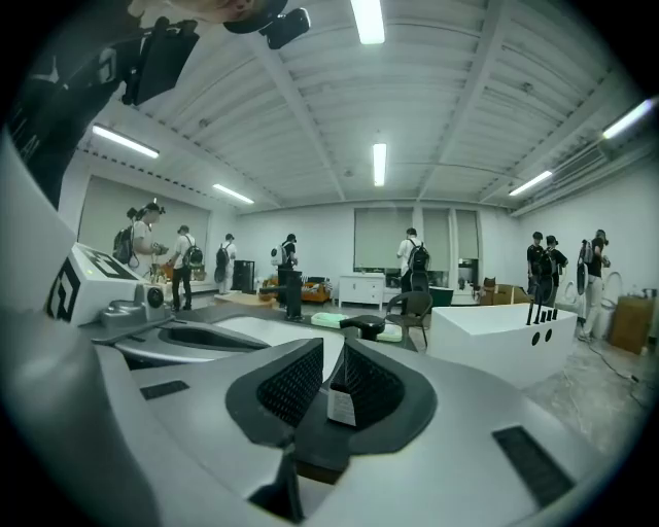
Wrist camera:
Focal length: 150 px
Measured from the camera, the farther of the surface at 352,284 and the surface at 311,203 is the surface at 311,203.
Measured from the camera, the farther of the surface at 223,187 and the surface at 253,128 is the surface at 223,187.
The surface at 386,358 appears at a camera distance of 0.07 m.
In this image, the depth of the surface at 251,234 is roughly 4.65 m.
The distance separating the surface at 352,284 and the surface at 223,187 is roughly 3.50 m.
From the surface at 427,265 to the surface at 386,358 it is 2.78 m.
The vector from the surface at 251,234 to the surface at 253,128 has a length of 3.45 m.
